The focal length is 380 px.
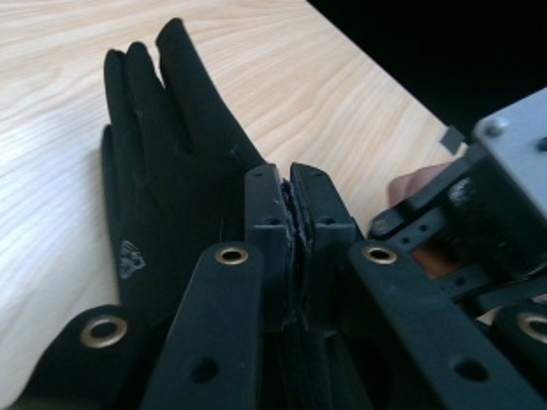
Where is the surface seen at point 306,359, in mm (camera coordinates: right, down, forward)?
(8, 38, 95)

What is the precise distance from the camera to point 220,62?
0.956 ft

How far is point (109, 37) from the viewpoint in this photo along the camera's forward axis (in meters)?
0.249

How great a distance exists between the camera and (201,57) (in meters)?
0.284

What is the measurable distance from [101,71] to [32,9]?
5.8cm

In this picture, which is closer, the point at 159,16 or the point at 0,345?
the point at 0,345

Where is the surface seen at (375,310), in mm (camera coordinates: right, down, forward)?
(17, 18, 64)

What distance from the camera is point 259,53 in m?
0.322

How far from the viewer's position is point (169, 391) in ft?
0.154

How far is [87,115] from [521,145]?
0.205m

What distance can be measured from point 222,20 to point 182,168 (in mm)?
215

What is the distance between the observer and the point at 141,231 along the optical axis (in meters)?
0.164

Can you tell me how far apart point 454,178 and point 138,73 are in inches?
6.20

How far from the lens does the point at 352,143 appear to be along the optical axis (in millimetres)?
320

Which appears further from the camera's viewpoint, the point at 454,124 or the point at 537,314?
the point at 454,124

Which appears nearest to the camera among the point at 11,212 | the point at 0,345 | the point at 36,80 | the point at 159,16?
the point at 0,345

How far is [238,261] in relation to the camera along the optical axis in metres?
0.075

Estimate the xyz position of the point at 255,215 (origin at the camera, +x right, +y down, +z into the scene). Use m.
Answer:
(-0.004, 0.002, 0.087)

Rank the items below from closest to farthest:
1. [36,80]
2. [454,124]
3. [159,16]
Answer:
[36,80]
[159,16]
[454,124]

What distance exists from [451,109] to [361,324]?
18.07 inches

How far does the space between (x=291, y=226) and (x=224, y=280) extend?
2.8 centimetres

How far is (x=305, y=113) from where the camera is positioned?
309 mm
